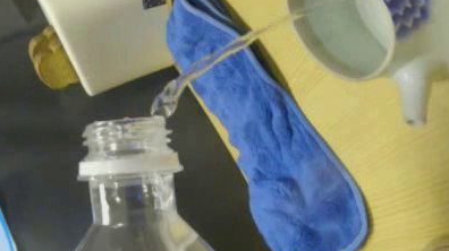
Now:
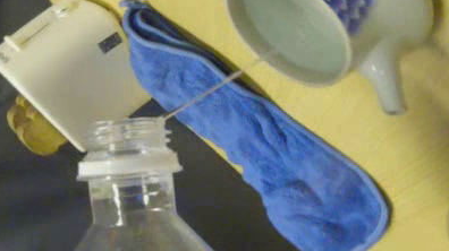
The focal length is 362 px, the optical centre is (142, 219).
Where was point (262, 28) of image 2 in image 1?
[312, 14]
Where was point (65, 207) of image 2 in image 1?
[57, 142]
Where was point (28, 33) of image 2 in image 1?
out of view
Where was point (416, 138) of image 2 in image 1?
[419, 166]
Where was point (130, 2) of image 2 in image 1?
out of view
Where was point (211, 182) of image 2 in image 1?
[204, 159]
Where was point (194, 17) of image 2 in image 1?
out of view
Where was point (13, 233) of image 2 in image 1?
out of view
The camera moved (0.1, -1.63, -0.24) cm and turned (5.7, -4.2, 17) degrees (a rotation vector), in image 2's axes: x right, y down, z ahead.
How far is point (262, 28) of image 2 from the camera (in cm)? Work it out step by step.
In image 1: (312, 14)
Lens distortion: too large to triangulate
Estimated depth ≈ 13.9 cm
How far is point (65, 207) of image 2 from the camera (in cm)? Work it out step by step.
In image 1: (57, 142)
Lens distortion: too large to triangulate
Estimated depth ≈ 58.8 cm
